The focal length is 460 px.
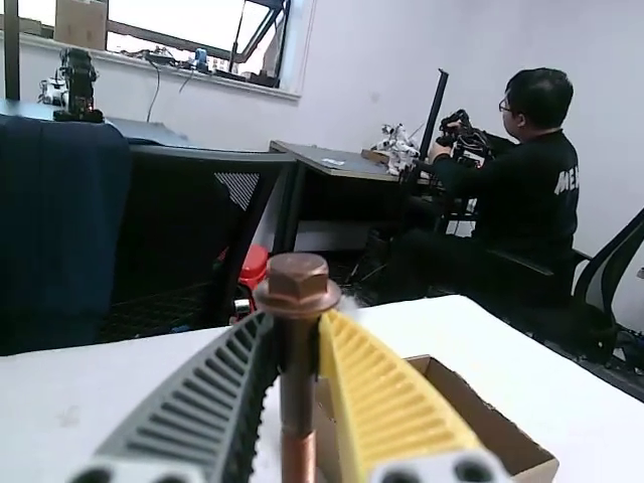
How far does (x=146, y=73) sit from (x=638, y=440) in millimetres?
1501

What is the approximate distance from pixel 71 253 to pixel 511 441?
382mm

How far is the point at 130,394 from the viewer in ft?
1.17

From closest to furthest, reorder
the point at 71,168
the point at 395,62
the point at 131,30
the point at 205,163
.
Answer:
the point at 71,168 → the point at 205,163 → the point at 131,30 → the point at 395,62

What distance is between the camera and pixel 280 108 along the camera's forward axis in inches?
69.95

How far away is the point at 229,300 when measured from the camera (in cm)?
59.9

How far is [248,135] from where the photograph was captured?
1749 mm

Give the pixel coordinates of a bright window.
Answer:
[192,24]

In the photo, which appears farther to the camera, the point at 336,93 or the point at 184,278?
the point at 336,93

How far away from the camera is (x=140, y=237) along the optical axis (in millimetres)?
442

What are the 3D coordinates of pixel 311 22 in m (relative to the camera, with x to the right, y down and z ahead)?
(-0.008, -0.793, 1.703)

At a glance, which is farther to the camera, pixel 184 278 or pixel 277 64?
pixel 277 64

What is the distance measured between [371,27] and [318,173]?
0.63m

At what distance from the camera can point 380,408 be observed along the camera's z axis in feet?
0.28

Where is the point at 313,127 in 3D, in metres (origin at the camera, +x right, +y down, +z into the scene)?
(0.000, -0.452, 1.896)

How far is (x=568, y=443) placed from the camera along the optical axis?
432 mm

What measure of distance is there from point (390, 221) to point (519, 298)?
2.767 ft

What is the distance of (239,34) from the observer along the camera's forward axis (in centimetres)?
156.4
